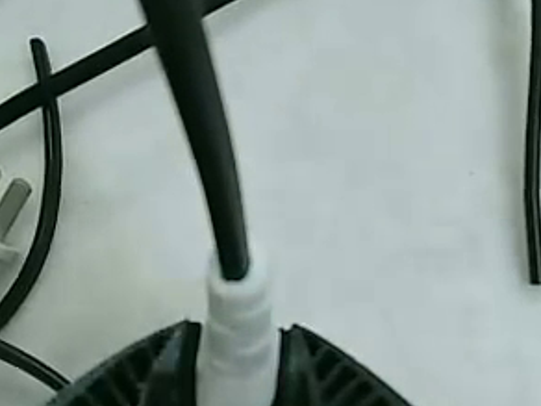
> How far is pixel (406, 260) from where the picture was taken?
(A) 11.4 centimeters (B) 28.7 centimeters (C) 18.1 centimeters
C
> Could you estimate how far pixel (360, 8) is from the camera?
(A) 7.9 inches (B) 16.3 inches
A
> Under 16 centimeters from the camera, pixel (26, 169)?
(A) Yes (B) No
B
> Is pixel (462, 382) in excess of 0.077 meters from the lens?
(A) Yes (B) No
A
